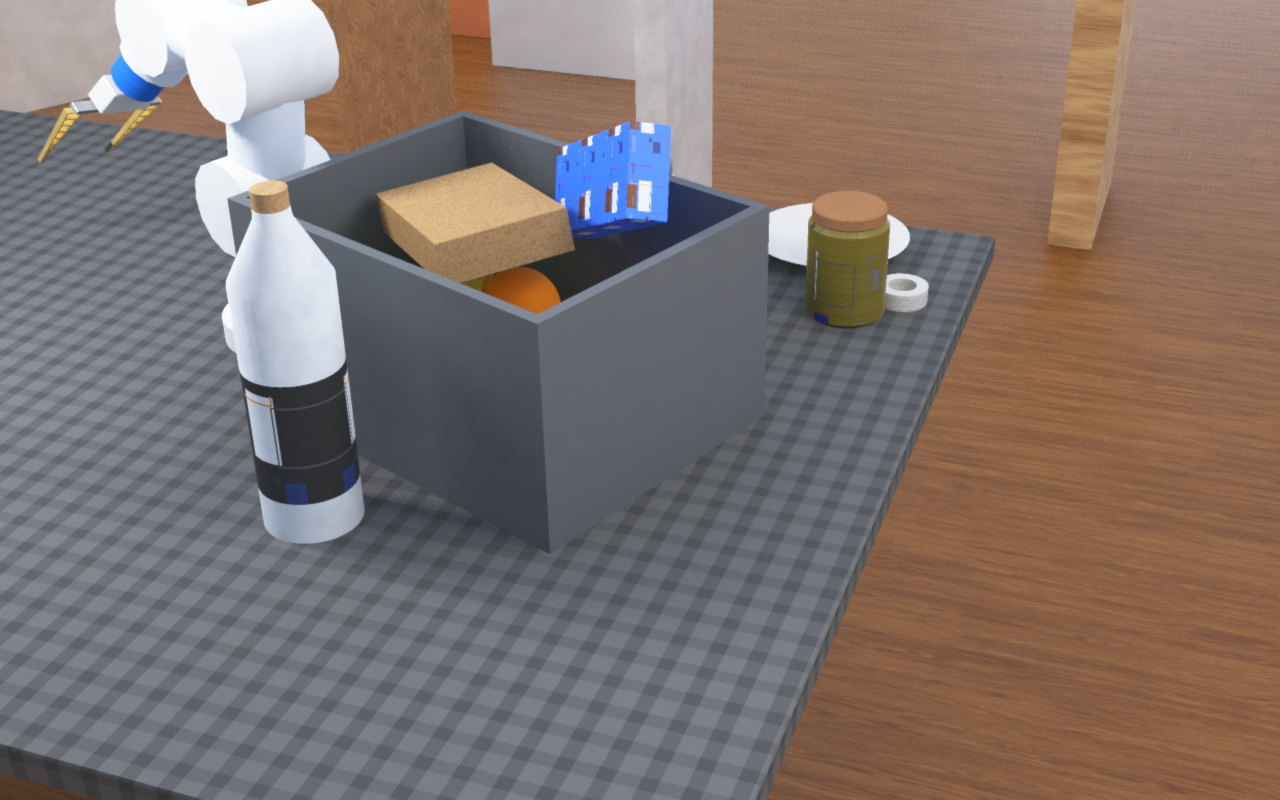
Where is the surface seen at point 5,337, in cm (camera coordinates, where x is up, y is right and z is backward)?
(6.7, -68.2, -173.5)

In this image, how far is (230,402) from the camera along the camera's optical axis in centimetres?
160.5

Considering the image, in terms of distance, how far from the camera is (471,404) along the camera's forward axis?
4.468 ft

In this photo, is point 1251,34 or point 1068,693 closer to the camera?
point 1068,693

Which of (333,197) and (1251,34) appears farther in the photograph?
(1251,34)

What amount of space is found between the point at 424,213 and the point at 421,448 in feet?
0.733

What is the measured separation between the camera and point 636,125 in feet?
4.557

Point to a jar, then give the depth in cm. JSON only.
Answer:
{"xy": [847, 259], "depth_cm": 167.3}

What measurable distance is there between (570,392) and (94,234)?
0.909 metres

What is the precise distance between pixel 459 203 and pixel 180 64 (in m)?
0.460

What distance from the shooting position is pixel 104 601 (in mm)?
1324

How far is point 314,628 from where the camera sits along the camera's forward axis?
4.227 feet

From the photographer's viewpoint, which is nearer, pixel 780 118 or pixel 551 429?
pixel 551 429

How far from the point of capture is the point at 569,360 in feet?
4.286

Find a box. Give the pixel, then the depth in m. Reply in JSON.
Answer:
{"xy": [474, 223], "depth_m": 1.436}

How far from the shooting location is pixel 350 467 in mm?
1384

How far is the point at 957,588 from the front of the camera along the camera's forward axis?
7.765 ft

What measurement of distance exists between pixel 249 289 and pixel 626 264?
43.6 centimetres

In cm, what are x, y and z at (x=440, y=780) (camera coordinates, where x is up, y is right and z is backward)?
(-26.8, -14.0, -113.6)
